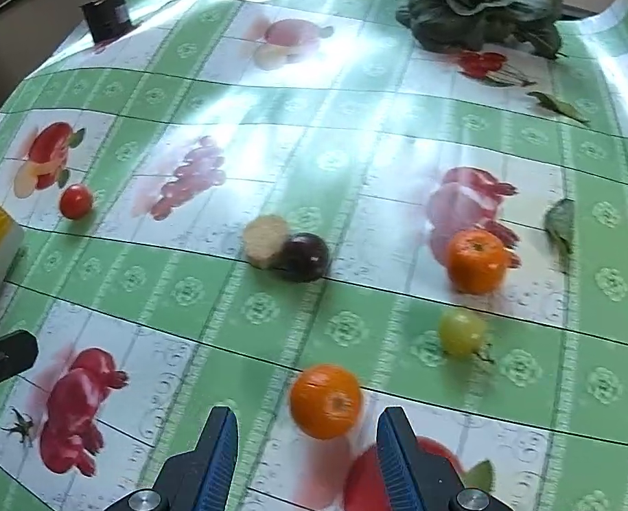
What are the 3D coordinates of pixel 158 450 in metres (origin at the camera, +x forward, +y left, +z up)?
(0.206, 0.087, -0.107)

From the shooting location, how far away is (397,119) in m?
0.325

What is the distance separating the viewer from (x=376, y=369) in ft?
0.702

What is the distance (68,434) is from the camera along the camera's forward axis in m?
0.219

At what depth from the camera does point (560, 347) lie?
20.1 centimetres

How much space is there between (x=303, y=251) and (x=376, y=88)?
200 mm

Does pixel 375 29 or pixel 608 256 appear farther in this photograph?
pixel 375 29

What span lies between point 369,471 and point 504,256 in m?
0.132

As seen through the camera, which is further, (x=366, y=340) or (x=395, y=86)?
(x=395, y=86)

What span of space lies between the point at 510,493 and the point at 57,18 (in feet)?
6.094

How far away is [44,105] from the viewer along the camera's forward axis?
1.302 feet

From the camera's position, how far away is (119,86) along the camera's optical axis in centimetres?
39.4

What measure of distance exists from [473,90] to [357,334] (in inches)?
9.84

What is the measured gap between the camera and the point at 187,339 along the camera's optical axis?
24.4cm

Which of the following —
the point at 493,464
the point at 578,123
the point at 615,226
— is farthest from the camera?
the point at 578,123

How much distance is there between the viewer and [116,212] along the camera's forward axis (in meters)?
0.324

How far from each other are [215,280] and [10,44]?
189.3 centimetres

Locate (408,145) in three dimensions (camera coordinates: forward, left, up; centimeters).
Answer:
(30.6, -7.0, 8.3)

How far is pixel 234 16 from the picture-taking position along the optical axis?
1.410 feet

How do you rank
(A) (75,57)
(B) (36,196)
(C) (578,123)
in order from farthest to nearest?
(A) (75,57)
(B) (36,196)
(C) (578,123)

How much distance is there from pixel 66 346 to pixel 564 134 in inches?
16.32

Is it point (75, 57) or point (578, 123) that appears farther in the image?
point (75, 57)

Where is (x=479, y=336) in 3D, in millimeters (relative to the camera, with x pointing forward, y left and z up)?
(195, -82, -38)
